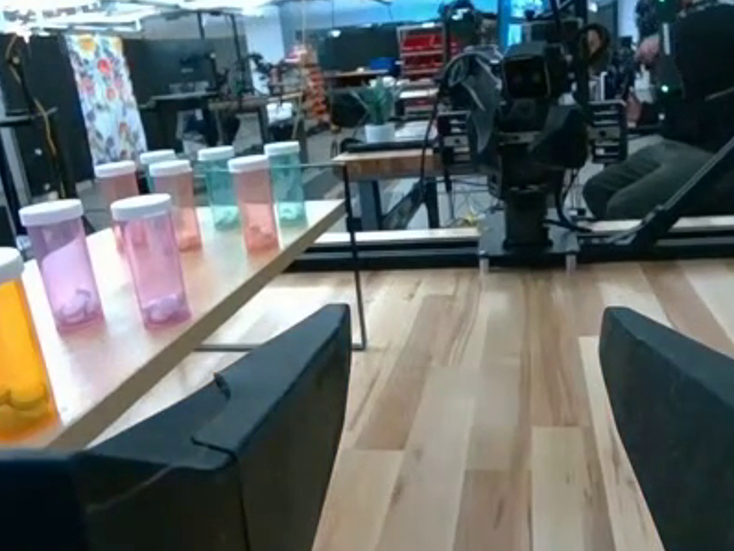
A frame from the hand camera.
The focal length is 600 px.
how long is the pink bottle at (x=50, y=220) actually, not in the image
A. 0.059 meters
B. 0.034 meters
A
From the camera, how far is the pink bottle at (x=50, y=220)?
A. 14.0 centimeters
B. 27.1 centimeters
B
